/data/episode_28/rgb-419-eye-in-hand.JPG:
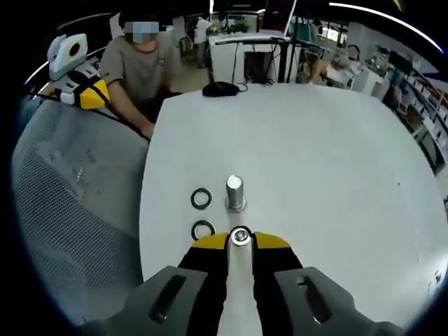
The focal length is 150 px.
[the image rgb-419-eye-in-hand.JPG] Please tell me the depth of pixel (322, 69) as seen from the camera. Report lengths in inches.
Approximately 58.1 inches.
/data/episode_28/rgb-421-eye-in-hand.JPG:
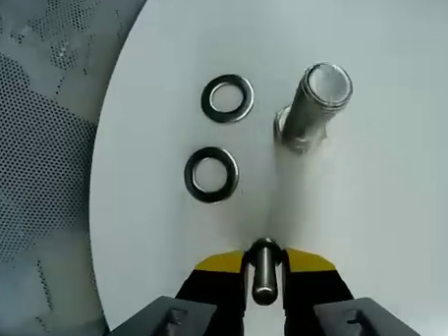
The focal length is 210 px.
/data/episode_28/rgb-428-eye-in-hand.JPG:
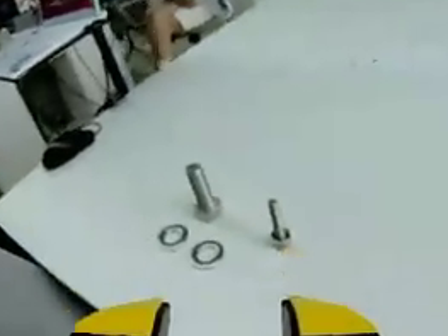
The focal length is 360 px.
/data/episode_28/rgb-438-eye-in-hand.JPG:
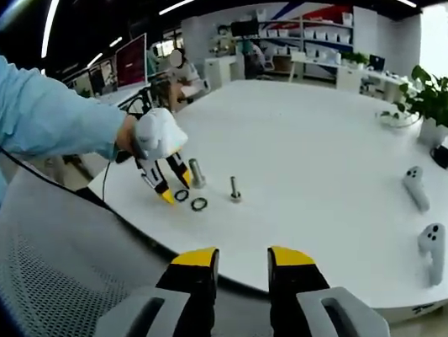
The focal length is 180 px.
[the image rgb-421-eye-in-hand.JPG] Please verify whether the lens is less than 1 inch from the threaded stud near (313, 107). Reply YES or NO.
NO.
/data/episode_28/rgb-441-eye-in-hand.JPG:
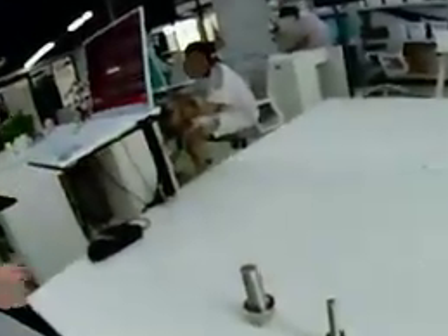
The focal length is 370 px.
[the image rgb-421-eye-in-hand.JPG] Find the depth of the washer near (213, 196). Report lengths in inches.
Approximately 5.1 inches.
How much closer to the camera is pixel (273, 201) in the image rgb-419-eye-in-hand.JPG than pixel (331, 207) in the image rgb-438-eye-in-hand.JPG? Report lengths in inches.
3.1 inches.
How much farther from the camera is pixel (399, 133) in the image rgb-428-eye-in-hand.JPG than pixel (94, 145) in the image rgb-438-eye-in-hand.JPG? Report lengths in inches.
7.0 inches.
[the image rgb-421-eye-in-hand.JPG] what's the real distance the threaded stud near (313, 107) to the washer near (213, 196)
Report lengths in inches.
Approximately 3.3 inches.
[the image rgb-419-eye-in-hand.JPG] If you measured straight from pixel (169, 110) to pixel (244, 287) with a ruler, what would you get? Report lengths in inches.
Approximately 17.8 inches.
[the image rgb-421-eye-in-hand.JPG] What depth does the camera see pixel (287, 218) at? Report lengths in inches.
Approximately 4.7 inches.
